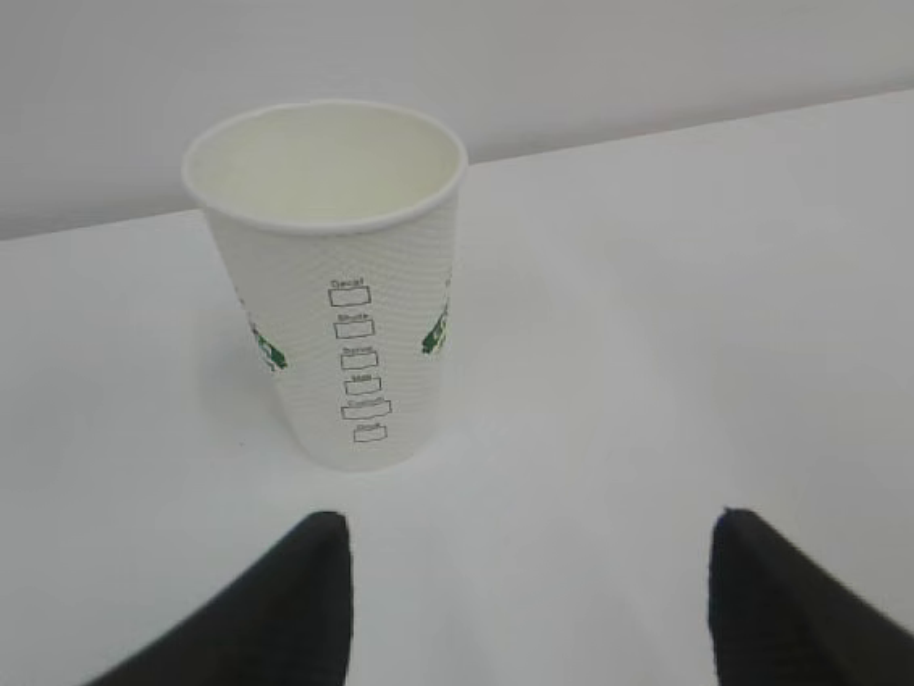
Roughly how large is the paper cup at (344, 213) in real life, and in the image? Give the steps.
True size ≈ 12.2 cm
Opposite edges: (296, 104), (434, 414)
Size in the image = √((434 − 296)² + (414 − 104)²) = 339 px
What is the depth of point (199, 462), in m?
0.308
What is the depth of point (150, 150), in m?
0.448
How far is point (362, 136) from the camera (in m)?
0.287
